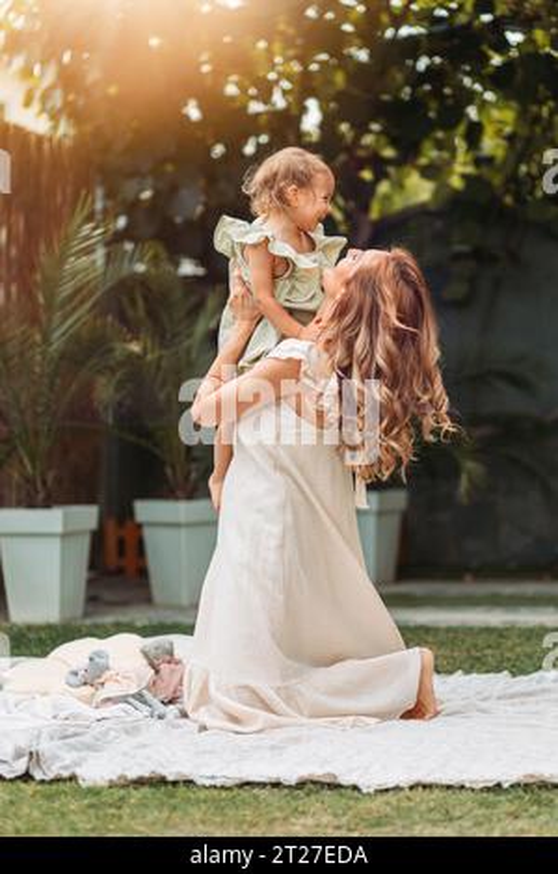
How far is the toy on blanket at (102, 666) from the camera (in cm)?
450.8
